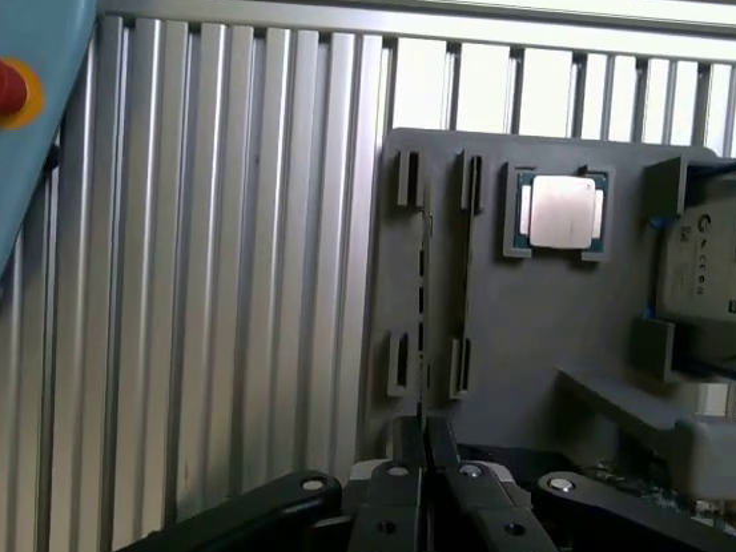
Estimate how far from the lens the surface at (337, 152) is. (in millimeters) A rough figure will do. -> 329
How far away from the viewer does the edge-on ram at (421, 315) sit? (in millimeters) A rough figure will do. -> 321
Determine whether the surface at (398, 77) is located at a distance greater than 600 mm from the camera. -> no
Estimate the camera's range to the surface at (486, 491). (in millimeters) A rough figure will do. -> 101
